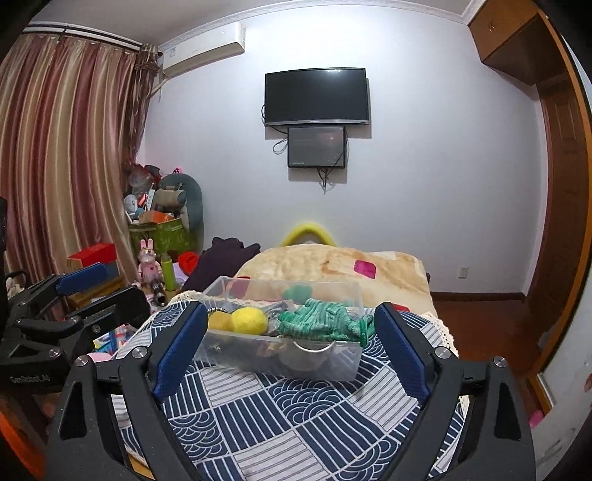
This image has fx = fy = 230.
* **point (x=238, y=103) depth value:** 5 ft.
* **camera-to-point (x=294, y=95) distance:** 4 ft.
* **point (x=266, y=92) depth:** 5 ft.
* **point (x=243, y=192) depth value:** 6 ft.
* **which nearer point (x=384, y=293) or point (x=155, y=144):** Point (x=384, y=293).
* **point-to-point distance point (x=155, y=144)–point (x=238, y=103):** 3 ft.
